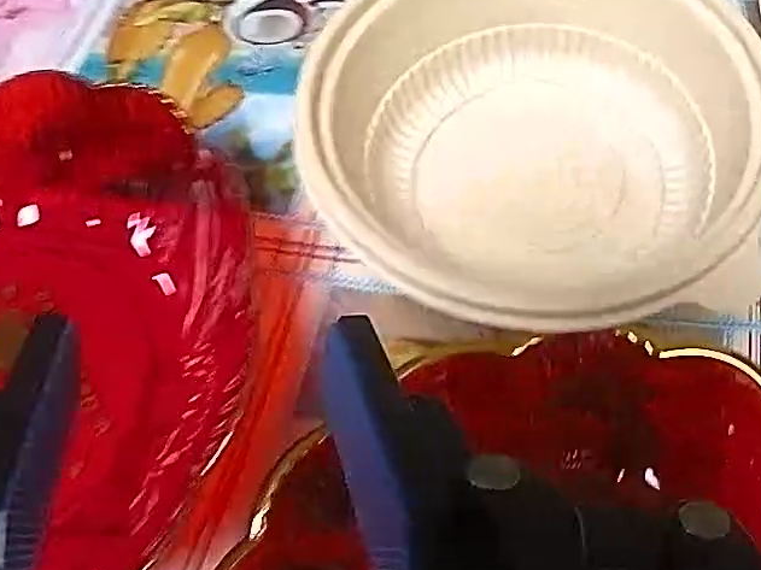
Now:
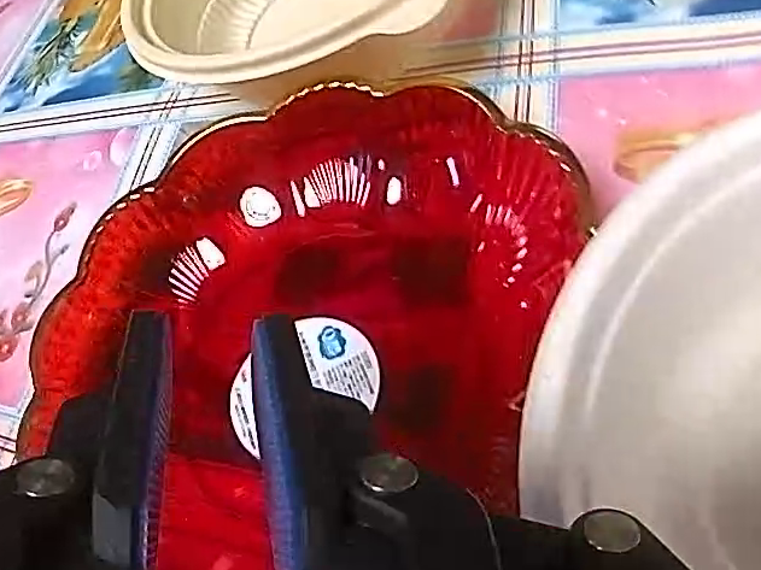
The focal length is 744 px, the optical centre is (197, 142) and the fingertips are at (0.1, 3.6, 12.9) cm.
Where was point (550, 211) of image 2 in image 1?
out of view
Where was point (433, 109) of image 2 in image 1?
[717, 386]
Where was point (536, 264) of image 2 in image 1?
out of view
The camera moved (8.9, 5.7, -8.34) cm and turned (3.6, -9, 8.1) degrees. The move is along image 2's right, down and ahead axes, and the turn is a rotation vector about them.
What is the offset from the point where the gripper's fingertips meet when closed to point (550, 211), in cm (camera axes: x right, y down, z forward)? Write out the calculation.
Same point in image 1: out of view, so can't triangulate
Estimated depth ~ 16.0 cm
Right of the camera ~ 8.3 cm
Down from the camera ~ 1.6 cm
Offset = (right, down, depth) - fingertips = (8.3, 1.6, 16.0) - (0.1, 3.6, 12.9) = (8.2, -2.0, 3.1) cm
Between the fingers? no
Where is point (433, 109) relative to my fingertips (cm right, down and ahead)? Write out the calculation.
Same point in image 1: (717, 386)
Lens distortion: too large to triangulate
Estimated depth ~ 19.9 cm
Right of the camera ~ 6.5 cm
Down from the camera ~ -0.9 cm
Offset = (right, down, depth) - fingertips = (6.5, -0.9, 19.9) - (0.1, 3.6, 12.9) = (6.4, -4.5, 7.0) cm
Between the fingers? no
